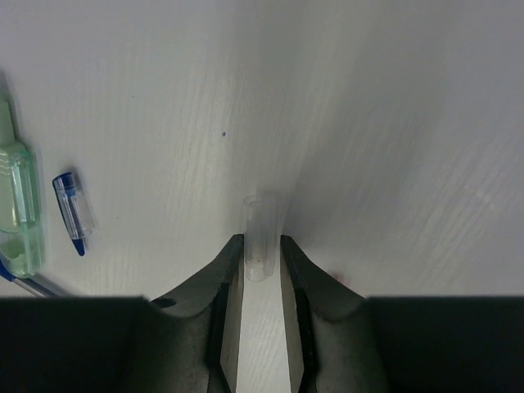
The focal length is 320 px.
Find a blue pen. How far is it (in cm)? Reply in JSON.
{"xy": [75, 214], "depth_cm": 16.5}
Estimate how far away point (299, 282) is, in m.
0.090
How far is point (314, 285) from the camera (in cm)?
8.6
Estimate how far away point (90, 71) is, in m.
0.133
